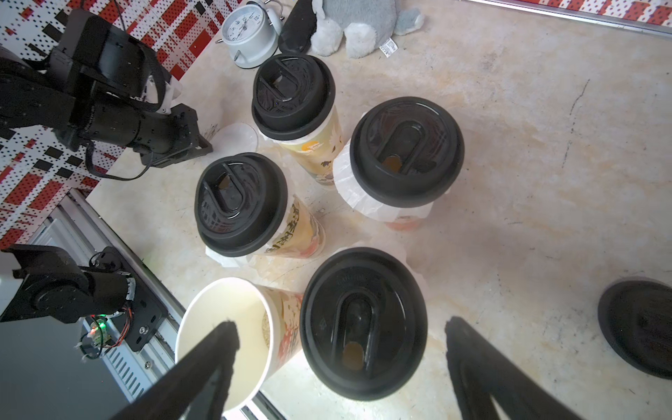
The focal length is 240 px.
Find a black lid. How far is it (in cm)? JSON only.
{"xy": [241, 190], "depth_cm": 20.2}
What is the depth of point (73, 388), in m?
0.39
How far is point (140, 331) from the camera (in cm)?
37.6
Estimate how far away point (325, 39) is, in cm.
44.8
